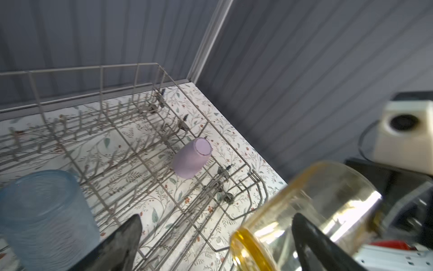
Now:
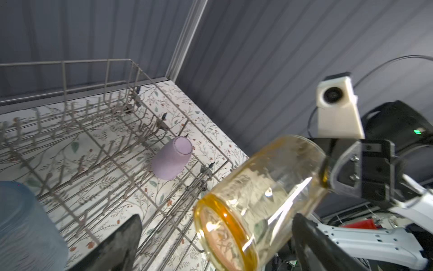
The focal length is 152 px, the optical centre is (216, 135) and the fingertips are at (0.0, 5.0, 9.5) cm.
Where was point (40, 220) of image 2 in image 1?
[81, 205]
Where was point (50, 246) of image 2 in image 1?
[88, 229]
